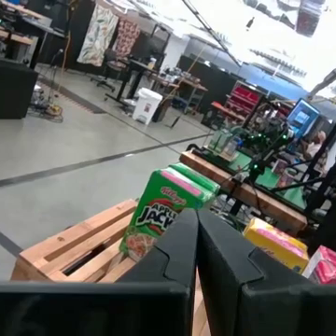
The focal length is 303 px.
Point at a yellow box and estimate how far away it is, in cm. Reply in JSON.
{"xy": [276, 242], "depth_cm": 33.3}
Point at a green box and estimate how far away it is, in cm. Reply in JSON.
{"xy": [164, 214], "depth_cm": 37.0}
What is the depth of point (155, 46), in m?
5.381
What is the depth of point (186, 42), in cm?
533.1
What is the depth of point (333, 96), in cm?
465.5
